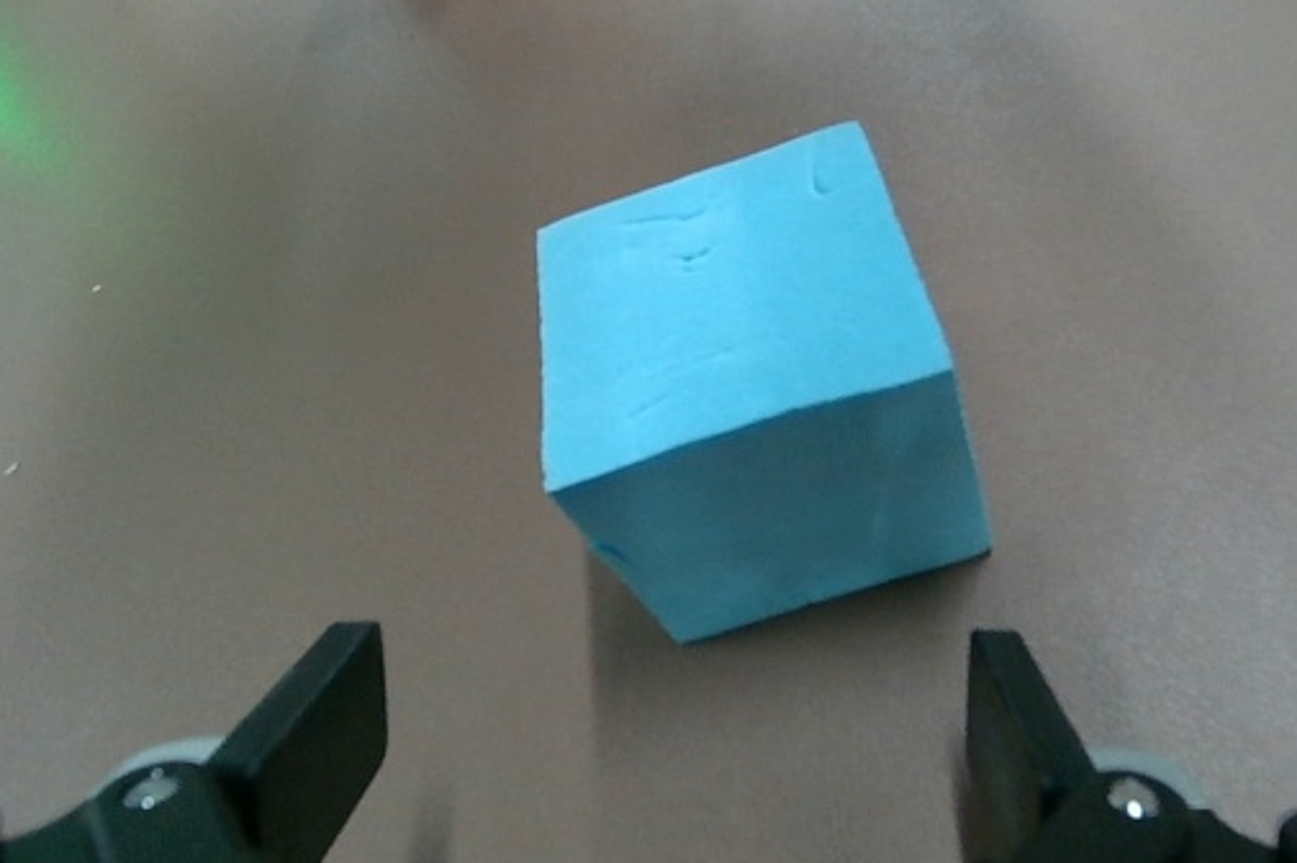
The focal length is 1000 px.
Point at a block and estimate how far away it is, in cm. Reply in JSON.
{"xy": [758, 453], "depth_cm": 15.1}
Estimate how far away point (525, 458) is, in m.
0.229
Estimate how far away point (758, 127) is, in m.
0.281
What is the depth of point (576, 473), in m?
0.149
